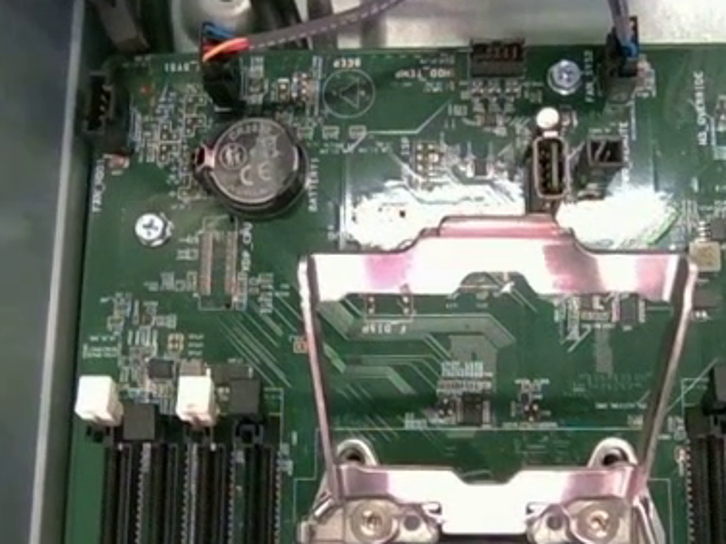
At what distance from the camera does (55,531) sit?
6.44 inches

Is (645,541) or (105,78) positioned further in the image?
(105,78)

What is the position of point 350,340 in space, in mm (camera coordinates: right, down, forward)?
(-3, 15, 169)

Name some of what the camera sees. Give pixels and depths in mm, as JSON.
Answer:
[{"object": "cpu cover", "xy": [489, 255], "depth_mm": 120}]

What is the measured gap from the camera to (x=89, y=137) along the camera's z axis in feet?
0.600

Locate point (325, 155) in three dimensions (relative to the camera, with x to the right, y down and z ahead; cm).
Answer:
(-0.8, -2.7, 18.0)

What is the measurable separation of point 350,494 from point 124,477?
0.160ft

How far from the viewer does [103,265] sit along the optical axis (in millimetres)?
180

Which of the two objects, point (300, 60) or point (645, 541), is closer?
point (645, 541)

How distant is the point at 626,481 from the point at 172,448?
95 millimetres

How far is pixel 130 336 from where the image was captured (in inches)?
6.89

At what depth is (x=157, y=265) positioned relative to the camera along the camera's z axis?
178 millimetres

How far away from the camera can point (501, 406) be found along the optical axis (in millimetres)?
162

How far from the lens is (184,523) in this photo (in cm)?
16.1

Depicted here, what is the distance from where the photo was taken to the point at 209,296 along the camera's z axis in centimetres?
17.5

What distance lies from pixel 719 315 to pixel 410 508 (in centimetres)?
7.9
